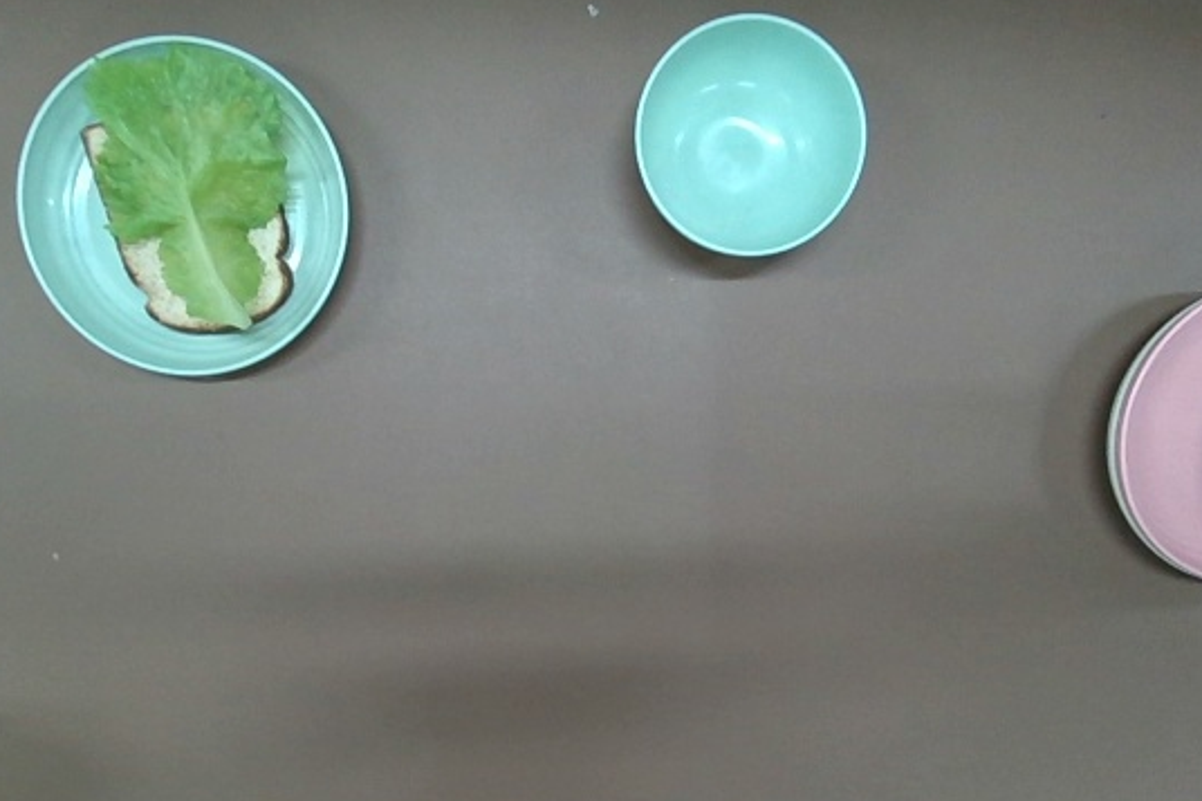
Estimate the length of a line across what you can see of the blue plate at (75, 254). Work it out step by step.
Physical size: about 20.1 cm
Edge pixels: (19, 206), (348, 206)
Size in the image = 348 - 19 = 329 px
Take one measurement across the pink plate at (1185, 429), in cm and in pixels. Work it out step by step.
Physical size: about 16.9 cm
Edge pixels: (1185, 310), (1185, 571)
Size in the image = 571 - 310 = 261 px
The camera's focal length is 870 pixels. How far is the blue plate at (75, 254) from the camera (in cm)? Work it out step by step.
Distance = focal length * physical size / size in the image = 870 * 20.1 / 329 = 53.2 cm
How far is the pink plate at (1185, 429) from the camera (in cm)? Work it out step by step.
Distance = focal length * physical size / size in the image = 870 * 16.9 / 261 = 56.3 cm
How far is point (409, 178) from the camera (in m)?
0.547
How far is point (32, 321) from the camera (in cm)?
55.3
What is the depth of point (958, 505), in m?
0.582
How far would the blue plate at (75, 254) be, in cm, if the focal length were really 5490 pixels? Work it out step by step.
Distance = focal length * physical size / size in the image = 5490 * 20.1 / 329 = 335.4 cm
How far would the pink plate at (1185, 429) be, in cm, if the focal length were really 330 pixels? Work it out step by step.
Distance = focal length * physical size / size in the image = 330 * 16.9 / 261 = 21.4 cm
